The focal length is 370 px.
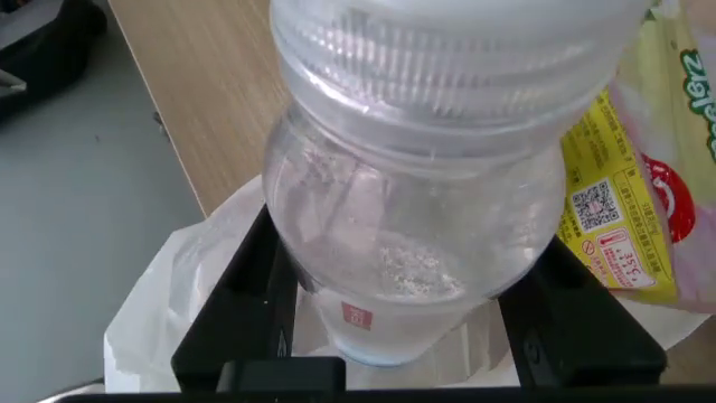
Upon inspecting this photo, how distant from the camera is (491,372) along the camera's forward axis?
0.220 metres

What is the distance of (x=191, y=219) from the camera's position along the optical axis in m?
0.889

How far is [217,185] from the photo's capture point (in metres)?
0.261

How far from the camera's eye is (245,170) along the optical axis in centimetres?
26.6

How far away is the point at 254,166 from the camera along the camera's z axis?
26.8 cm

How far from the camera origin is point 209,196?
258 mm

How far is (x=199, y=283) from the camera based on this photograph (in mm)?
206

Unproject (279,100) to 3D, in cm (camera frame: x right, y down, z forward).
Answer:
(-6.0, -8.0, 29.2)

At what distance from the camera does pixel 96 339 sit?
0.795 meters

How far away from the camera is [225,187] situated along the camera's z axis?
0.854ft
